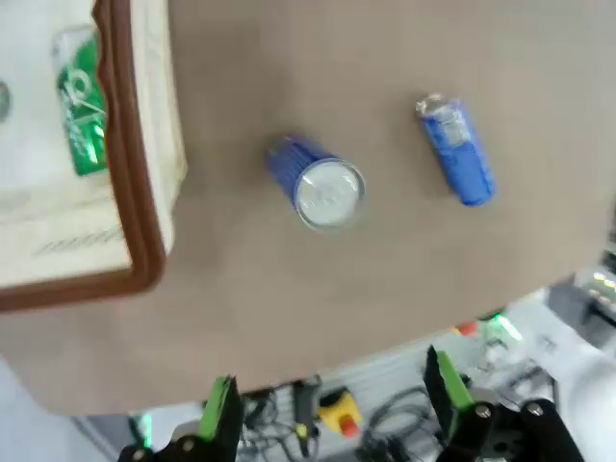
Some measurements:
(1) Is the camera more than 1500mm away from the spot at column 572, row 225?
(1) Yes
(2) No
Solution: 2
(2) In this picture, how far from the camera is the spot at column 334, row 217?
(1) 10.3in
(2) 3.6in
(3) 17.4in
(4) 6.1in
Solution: 1
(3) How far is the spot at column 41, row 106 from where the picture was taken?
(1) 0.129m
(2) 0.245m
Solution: 2
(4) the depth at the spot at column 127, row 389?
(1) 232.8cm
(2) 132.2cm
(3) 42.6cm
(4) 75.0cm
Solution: 3
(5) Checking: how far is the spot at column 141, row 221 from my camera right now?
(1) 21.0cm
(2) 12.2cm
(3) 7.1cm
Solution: 2
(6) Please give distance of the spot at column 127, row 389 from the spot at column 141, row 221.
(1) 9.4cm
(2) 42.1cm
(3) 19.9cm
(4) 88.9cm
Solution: 2
